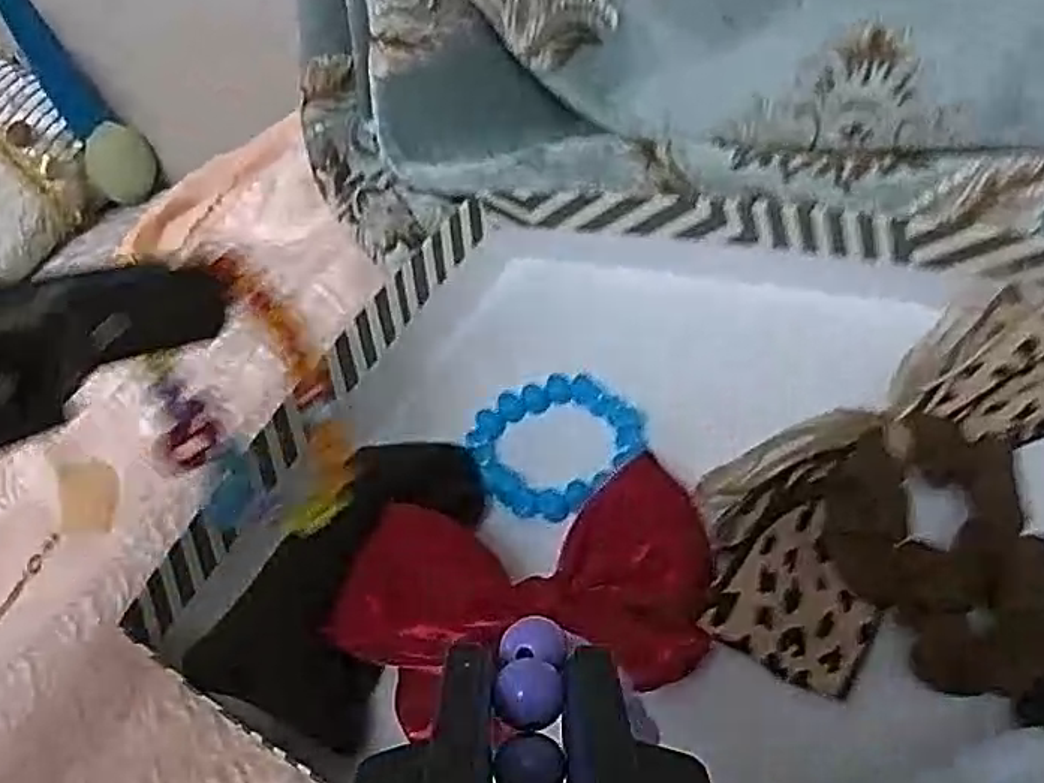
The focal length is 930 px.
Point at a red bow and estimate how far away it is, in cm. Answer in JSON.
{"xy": [635, 571], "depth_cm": 24.8}
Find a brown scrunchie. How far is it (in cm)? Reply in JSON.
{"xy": [993, 625], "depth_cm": 19.5}
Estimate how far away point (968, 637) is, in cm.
19.6
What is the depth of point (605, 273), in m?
0.363
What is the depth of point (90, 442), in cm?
44.7
